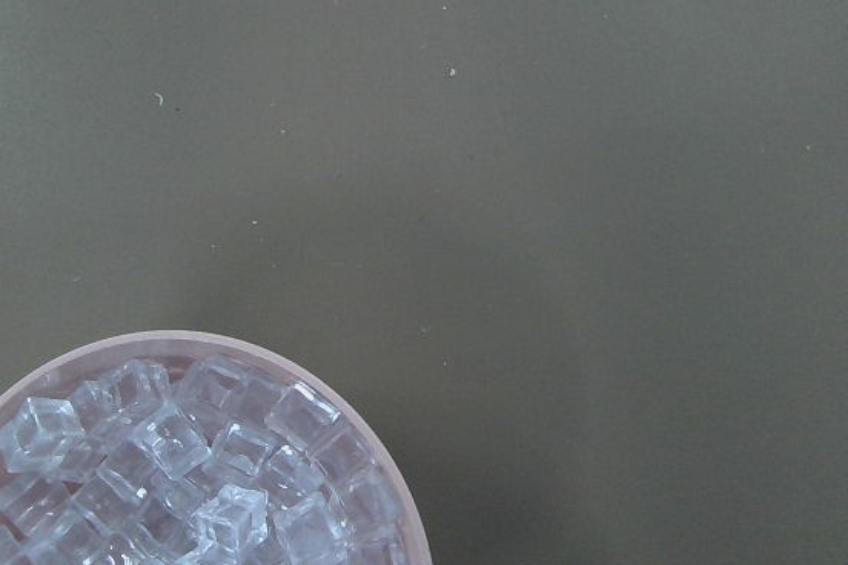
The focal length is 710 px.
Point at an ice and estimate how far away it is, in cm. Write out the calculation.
Position in the image: (42, 432)
Edges: (8, 468), (70, 402)
Size in the image = √((70 - 8)² + (468 - 402)²) = 91 px
Physical size ≈ 3.5 cm
Depth = focal length · physical size / size in the image = 710 · 3.5 / 91 = 27.3 cm
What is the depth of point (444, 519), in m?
0.346
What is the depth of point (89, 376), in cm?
28.6
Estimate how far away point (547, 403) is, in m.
0.347
